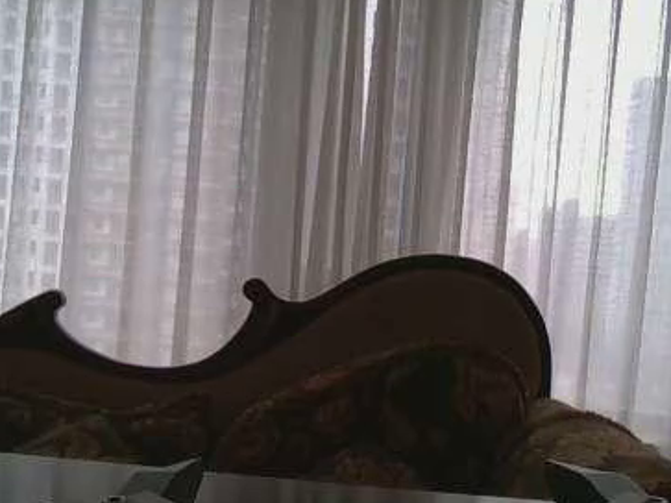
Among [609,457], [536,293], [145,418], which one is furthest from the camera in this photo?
[536,293]

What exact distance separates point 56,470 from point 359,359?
3.711 feet

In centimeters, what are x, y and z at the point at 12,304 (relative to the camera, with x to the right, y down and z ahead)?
(-111.6, 18.4, 248.8)

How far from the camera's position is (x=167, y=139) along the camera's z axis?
2.528m

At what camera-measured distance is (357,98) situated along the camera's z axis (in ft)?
8.356

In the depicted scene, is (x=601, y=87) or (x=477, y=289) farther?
(x=601, y=87)

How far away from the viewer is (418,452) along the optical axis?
1590mm

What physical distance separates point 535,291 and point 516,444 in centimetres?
102.6

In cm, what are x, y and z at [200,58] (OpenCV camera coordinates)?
(-46.1, -65.9, 253.4)

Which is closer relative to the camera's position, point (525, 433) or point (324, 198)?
point (525, 433)

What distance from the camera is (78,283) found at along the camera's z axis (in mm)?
2513

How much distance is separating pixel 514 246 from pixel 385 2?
957 mm

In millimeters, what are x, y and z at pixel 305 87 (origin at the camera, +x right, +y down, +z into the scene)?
(-100, -559, 2535)

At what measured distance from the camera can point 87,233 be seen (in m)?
2.518

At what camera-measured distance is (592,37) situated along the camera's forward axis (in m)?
2.542

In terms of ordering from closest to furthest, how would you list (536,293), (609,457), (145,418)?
(609,457) < (145,418) < (536,293)

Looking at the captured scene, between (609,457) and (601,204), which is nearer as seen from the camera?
(609,457)

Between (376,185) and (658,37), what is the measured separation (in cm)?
110.2

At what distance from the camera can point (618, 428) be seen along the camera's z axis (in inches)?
60.51

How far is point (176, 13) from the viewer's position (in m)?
2.541

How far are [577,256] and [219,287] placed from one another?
1254 mm

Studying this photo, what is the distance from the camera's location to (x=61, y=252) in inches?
99.02

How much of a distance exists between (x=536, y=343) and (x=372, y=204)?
865 mm
